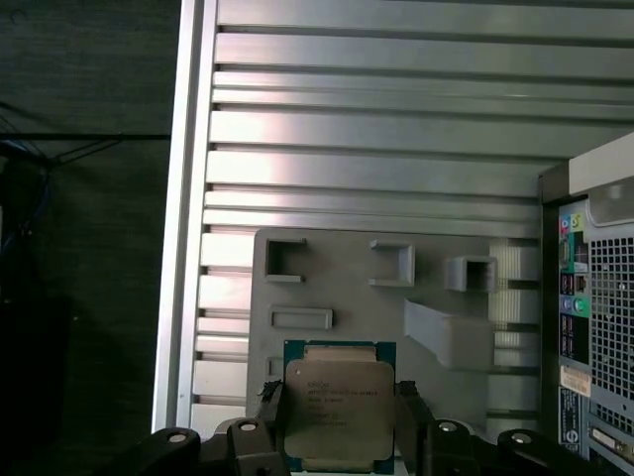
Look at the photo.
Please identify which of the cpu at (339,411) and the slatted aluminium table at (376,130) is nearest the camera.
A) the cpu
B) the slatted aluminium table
A) the cpu
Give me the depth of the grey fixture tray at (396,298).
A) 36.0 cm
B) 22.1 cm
A) 36.0 cm
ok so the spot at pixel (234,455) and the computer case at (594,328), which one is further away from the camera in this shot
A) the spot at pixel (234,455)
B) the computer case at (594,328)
B) the computer case at (594,328)
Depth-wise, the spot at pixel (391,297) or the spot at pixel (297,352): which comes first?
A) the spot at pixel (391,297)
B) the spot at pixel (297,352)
B) the spot at pixel (297,352)
